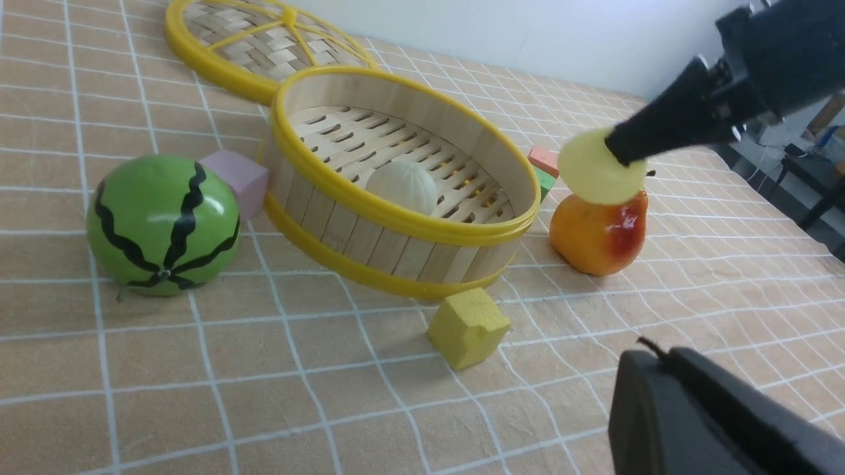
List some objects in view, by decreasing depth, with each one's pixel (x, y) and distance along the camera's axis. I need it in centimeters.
red block: [546, 160]; 63.0 cm
green block: [546, 181]; 60.6 cm
round wooden basket: [244, 47]; 56.2 cm
round wooden basket: [332, 126]; 51.4 cm
orange red fruit: [597, 240]; 50.8 cm
white egg: [406, 185]; 42.0 cm
purple cube: [247, 180]; 39.4 cm
yellow cube: [468, 326]; 36.4 cm
green striped watermelon: [160, 225]; 29.3 cm

